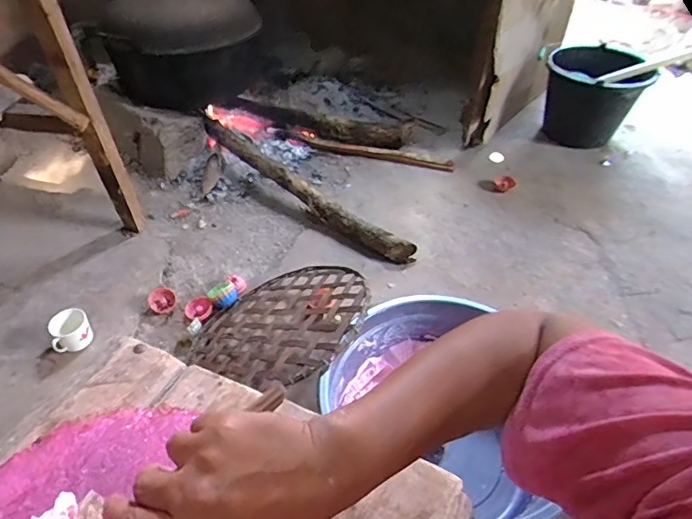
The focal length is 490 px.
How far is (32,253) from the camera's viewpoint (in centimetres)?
127.7

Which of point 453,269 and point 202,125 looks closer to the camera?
point 453,269

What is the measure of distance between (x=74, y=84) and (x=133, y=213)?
1.260 ft

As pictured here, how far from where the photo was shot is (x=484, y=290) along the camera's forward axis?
1223mm

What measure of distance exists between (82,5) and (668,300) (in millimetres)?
2295

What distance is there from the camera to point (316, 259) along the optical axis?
127.2cm

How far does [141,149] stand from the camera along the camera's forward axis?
151.9 cm

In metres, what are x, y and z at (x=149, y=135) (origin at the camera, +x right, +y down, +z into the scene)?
(-0.613, -0.387, 1.492)

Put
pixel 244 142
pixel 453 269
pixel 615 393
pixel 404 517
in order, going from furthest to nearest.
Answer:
pixel 244 142, pixel 453 269, pixel 404 517, pixel 615 393

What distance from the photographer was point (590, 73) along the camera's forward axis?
1483mm

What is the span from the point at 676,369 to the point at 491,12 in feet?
4.33

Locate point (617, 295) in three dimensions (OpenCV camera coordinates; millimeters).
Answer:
(655, 87, 1247)

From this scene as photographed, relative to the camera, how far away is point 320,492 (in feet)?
0.96

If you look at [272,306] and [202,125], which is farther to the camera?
[202,125]

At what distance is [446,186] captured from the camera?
148.0 cm

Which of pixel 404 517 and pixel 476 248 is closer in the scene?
pixel 404 517

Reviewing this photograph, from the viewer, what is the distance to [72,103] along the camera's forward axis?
41.91 inches

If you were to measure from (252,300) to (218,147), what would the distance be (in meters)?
0.67

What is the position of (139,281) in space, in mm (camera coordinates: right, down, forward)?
(-519, 56, 1205)

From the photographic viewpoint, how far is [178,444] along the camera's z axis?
0.960ft

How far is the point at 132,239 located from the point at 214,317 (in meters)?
0.40

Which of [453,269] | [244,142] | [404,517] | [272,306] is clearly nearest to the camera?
[404,517]

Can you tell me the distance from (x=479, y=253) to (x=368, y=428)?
3.412 ft
